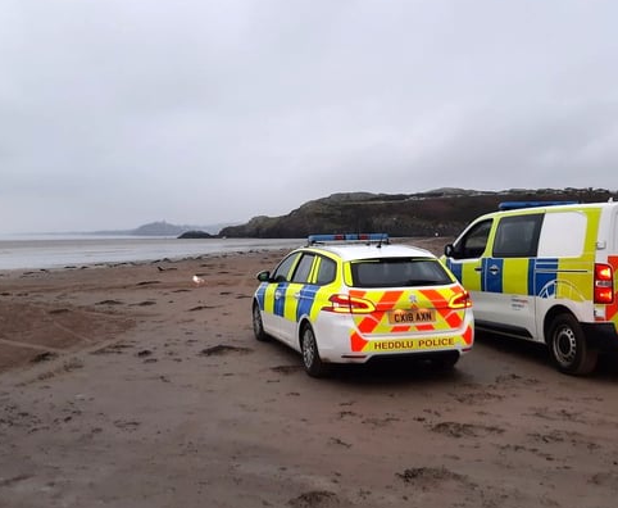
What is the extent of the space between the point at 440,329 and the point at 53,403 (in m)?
4.10

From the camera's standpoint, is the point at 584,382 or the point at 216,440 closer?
the point at 216,440

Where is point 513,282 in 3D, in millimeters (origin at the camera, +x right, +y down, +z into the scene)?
(2633, 372, 8593)

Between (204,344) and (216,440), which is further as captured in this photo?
(204,344)

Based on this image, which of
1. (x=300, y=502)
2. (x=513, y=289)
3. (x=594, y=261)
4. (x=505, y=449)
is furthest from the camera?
(x=513, y=289)

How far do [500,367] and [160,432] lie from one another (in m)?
4.40

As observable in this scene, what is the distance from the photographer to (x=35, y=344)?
33.7ft

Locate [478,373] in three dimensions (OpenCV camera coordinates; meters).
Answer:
(2.02, 1.43, 7.97)

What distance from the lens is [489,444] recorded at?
536 centimetres

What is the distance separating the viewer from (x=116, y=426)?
19.8 ft

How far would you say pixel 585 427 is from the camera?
18.9 feet

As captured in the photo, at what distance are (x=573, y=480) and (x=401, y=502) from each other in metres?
1.25

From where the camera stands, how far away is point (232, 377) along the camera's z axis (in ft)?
25.9

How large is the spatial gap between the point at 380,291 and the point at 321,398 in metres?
1.30

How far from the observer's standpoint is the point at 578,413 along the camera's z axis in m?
6.18

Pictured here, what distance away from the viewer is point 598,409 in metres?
6.30

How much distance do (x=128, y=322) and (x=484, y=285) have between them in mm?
6619

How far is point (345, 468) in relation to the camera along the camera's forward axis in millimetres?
4878

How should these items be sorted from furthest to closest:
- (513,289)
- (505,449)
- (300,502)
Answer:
(513,289), (505,449), (300,502)

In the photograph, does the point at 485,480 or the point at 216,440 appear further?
the point at 216,440

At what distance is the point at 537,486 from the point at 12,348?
803cm

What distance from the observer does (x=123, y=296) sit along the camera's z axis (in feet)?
56.4

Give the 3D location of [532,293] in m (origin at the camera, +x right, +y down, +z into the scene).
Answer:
(2.75, 0.48, 8.19)
